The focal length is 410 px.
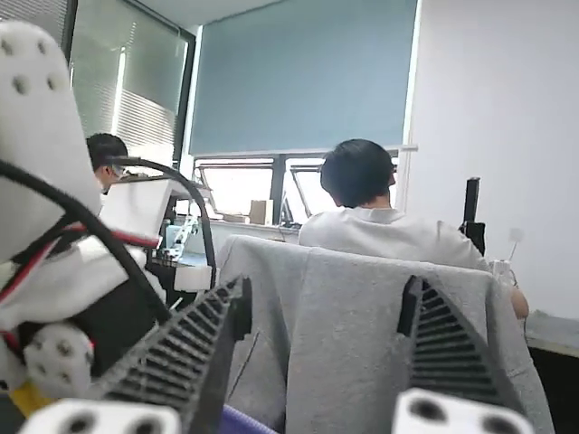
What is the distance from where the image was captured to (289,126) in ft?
8.247

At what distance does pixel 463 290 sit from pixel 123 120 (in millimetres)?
2739

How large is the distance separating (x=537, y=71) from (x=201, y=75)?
2182 mm

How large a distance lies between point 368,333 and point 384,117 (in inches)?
71.82

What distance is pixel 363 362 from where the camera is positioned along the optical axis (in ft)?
1.659

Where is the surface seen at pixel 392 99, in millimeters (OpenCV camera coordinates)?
(562, -591, 2148)

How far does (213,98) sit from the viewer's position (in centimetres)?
294.8

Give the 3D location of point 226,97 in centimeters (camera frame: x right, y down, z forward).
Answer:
(-40.7, -80.4, 287.3)

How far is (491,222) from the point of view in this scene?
180.3 centimetres

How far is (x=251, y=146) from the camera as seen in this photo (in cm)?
269.1

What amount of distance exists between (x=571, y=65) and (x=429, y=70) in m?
0.597

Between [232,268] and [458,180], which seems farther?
[458,180]

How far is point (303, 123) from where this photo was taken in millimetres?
2460

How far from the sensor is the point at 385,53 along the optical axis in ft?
7.205

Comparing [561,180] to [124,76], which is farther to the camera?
[124,76]

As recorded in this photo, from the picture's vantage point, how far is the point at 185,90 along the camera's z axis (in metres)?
3.086

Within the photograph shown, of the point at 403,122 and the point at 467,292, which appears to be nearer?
the point at 467,292

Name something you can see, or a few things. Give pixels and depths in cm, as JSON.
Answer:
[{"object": "grey-draped chair", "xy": [362, 299], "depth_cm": 52.3}]
